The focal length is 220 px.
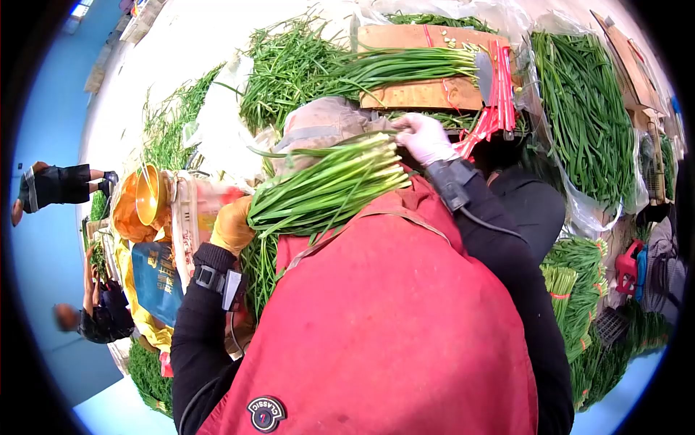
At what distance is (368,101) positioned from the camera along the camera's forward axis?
535 mm

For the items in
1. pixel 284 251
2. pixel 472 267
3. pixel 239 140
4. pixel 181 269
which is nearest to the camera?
pixel 472 267

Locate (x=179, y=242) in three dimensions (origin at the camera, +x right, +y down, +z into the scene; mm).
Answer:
(-508, 96, 505)

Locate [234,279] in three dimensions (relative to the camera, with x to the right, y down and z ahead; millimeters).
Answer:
(-187, 110, 305)

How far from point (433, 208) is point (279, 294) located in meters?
0.27

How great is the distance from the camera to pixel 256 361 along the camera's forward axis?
15.2 cm

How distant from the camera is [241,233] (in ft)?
1.13

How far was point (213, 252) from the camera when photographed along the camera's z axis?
317mm

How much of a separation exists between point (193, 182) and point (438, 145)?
670 mm

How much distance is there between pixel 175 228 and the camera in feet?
1.63

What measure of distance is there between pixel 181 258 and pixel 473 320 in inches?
27.90

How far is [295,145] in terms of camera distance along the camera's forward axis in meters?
0.38

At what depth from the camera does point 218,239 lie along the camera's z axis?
330mm

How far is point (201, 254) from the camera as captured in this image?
315 mm

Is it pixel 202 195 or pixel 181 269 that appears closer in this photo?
pixel 181 269

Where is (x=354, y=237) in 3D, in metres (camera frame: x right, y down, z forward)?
(0.001, 0.032, 0.264)

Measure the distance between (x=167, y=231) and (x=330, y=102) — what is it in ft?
2.29

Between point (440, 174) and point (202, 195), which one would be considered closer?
point (440, 174)

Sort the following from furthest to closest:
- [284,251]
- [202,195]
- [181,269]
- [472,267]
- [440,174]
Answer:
[202,195], [181,269], [284,251], [440,174], [472,267]

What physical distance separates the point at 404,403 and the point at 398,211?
0.747 feet

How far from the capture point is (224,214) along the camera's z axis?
0.33m

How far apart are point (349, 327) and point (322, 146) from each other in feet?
0.96
